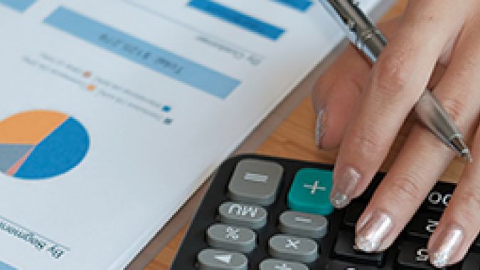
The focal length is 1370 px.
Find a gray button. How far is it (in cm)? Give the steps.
Pixel: (255, 182)
Opposite edges: (228, 189), (282, 174)
Apparent span = sqrt((282 - 228)^2 + (189 - 174)^2) = 56 px
Actual span ≈ 1.8 cm
Distance from the camera = focal length * actual span / apparent span = 1370 * 1.8 / 56 = 44.0 cm
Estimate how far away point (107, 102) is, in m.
0.492
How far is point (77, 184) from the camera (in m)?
0.459
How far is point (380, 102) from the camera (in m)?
0.442
